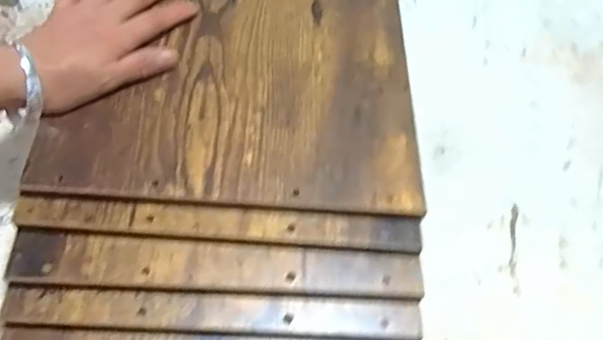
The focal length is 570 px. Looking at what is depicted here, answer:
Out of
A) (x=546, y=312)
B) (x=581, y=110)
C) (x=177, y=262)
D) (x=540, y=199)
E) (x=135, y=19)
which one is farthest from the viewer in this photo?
(x=581, y=110)

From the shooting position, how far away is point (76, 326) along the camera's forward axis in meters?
0.38

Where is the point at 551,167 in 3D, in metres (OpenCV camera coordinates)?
(0.246, -0.005, 0.578)

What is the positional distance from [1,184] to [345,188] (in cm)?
31.8

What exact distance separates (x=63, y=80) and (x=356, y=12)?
245 millimetres

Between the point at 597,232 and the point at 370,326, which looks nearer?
the point at 370,326

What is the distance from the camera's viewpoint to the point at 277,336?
1.276 feet

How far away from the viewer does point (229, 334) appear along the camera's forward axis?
386mm

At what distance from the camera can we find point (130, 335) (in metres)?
0.38

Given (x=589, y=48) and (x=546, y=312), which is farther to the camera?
(x=589, y=48)

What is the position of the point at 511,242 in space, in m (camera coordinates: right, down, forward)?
(0.186, 0.062, 0.530)

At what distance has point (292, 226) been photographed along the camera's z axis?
0.39 metres

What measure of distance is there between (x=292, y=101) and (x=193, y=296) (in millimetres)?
157

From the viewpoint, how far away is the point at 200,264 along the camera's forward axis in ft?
1.27

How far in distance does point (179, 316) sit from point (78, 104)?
16.4cm

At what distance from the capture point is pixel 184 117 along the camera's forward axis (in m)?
0.41

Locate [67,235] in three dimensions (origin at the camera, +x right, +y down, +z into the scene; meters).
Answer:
(-0.160, 0.043, 0.386)

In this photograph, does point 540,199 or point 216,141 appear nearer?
point 216,141

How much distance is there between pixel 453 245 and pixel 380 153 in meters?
0.15

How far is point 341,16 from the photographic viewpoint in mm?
477

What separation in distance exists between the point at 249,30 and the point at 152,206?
168 millimetres

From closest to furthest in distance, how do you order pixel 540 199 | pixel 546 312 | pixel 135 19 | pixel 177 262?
pixel 177 262 → pixel 135 19 → pixel 546 312 → pixel 540 199

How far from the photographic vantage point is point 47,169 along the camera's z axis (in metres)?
0.38
